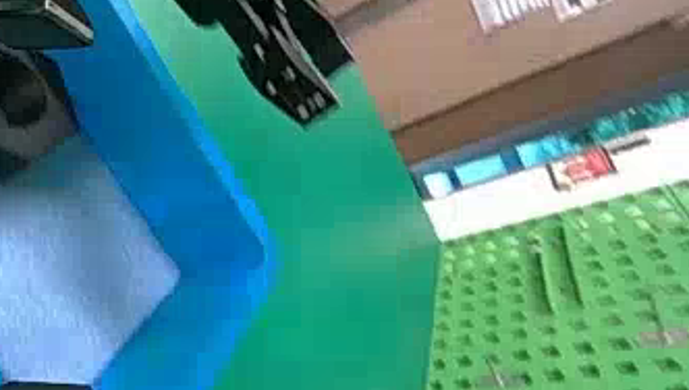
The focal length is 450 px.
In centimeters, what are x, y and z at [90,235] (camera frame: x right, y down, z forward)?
(-19.8, 3.1, 33.3)

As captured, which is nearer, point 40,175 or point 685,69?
point 40,175

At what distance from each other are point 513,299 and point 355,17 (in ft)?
6.537

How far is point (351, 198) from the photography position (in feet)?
2.658

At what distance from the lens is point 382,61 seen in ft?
8.061

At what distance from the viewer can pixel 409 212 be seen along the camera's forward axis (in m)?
1.057

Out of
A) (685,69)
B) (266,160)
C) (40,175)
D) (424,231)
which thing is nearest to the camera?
(40,175)

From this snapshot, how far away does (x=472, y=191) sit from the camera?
1.581 m

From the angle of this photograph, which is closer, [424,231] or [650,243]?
[650,243]

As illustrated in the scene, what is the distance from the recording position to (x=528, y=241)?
1.046m

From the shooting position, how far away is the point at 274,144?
2.110ft

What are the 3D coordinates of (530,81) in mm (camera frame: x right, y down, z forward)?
(907, -554, 2295)

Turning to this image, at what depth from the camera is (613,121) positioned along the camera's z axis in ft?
12.337

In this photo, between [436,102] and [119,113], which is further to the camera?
[436,102]

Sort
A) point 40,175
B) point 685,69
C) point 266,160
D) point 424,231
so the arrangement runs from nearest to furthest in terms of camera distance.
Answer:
point 40,175, point 266,160, point 424,231, point 685,69

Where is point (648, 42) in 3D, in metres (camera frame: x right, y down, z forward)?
(1.339, -0.673, 2.103)

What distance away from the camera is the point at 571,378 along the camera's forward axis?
706 millimetres

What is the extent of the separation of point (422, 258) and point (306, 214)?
45.9 centimetres

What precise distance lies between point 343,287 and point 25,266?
0.459 metres

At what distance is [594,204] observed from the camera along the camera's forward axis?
105.5 centimetres

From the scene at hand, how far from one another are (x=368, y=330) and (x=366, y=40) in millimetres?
2029

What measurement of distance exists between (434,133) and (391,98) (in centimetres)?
30.9

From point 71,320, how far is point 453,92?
232.2 cm
